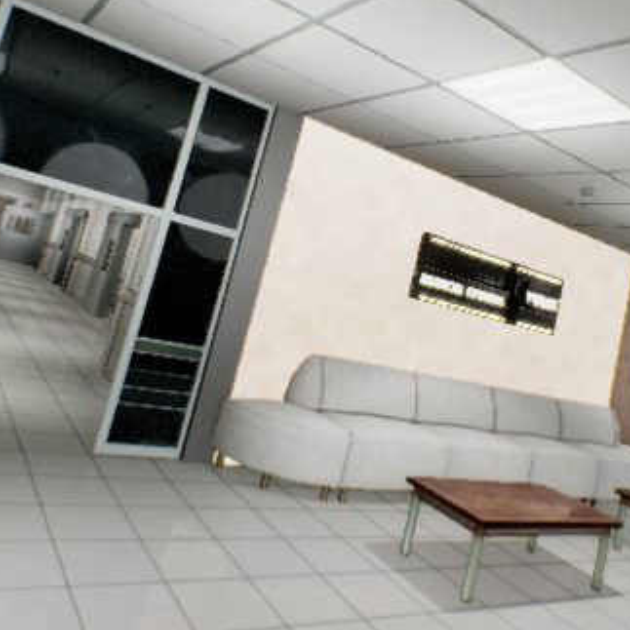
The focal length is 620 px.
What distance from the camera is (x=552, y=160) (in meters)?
5.19

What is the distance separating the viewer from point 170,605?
11.5 feet

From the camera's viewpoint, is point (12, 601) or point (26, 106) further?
point (26, 106)

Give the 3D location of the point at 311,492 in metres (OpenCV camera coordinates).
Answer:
(-0.01, 1.48, 5.79)

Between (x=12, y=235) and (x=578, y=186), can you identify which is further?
(x=12, y=235)

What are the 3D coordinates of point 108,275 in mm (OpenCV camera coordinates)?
(-4542, -984, 14276)

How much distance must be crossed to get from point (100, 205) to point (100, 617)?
15135 mm

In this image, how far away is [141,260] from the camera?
27.4 ft

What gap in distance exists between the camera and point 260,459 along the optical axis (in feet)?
18.1

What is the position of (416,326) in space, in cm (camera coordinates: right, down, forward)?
(114, 8, 695)

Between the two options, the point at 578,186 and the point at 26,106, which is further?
the point at 578,186

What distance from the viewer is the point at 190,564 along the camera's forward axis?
3981mm

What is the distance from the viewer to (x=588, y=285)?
839 cm

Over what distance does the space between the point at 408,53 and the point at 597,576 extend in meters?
4.19

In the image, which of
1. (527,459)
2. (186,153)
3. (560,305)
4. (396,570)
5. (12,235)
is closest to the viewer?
(396,570)

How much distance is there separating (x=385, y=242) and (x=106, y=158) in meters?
2.90

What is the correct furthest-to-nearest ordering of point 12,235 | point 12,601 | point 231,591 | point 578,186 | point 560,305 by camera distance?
point 12,235 → point 560,305 → point 578,186 → point 231,591 → point 12,601

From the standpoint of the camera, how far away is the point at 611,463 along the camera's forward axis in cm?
761

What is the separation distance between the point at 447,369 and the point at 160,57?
4.53m

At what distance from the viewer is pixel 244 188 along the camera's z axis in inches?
226

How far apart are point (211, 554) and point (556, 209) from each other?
5239mm

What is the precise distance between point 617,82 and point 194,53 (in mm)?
3172

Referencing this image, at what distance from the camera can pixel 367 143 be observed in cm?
625
